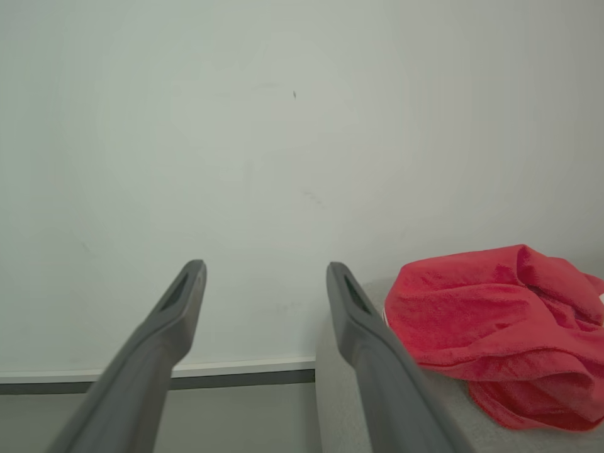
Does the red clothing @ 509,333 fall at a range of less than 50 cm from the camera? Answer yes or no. yes
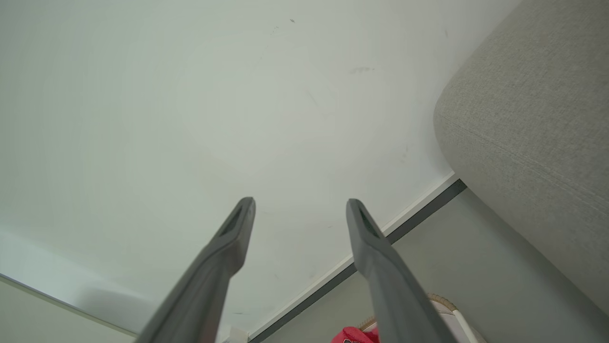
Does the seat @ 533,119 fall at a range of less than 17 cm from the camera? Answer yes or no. no
